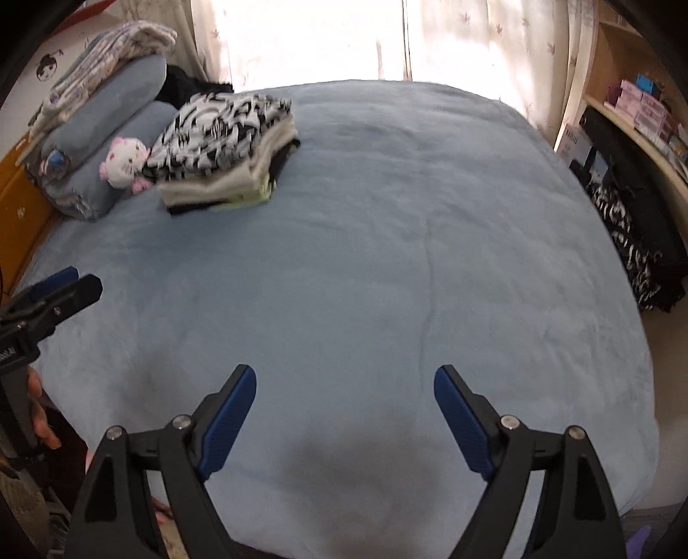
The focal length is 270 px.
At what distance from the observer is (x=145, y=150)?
21.75 inches

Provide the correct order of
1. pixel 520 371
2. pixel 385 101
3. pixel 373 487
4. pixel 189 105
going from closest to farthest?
pixel 373 487 → pixel 520 371 → pixel 189 105 → pixel 385 101

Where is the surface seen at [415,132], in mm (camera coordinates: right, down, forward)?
(191, -439, 587)

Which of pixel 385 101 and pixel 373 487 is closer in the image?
pixel 373 487

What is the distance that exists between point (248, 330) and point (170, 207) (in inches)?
15.78

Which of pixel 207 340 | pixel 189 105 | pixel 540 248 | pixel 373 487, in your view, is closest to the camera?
pixel 373 487

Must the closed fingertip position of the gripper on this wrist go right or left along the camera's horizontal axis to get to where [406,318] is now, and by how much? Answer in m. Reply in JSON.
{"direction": "right", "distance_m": 0.080}

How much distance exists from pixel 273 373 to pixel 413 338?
0.18m

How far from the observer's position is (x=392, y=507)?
20.8cm

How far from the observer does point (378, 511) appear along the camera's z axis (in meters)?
0.21

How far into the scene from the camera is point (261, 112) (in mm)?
429

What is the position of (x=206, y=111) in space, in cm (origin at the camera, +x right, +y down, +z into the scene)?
(-32.2, -43.0, 43.6)

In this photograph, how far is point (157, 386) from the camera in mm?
286

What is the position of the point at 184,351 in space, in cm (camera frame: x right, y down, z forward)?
(-22.6, 7.8, 31.6)

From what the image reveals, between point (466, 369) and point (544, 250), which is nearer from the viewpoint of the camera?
point (466, 369)

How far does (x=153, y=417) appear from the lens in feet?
0.85

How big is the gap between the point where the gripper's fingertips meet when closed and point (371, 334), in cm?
19.5

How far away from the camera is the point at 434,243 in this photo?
1.286 ft

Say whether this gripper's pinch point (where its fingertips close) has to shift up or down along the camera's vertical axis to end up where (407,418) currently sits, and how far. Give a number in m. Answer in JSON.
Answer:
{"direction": "down", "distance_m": 0.099}

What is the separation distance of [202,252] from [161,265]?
0.10 metres

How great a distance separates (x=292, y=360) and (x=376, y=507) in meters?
0.20

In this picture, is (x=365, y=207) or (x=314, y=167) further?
(x=314, y=167)

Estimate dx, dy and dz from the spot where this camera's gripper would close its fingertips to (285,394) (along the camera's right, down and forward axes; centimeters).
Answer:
(-6.9, 7.8, 15.5)

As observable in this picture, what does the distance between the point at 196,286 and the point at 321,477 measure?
0.33 meters

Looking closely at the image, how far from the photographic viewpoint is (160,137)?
0.41 m

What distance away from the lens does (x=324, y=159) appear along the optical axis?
0.54m

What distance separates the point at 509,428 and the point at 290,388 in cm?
25.9
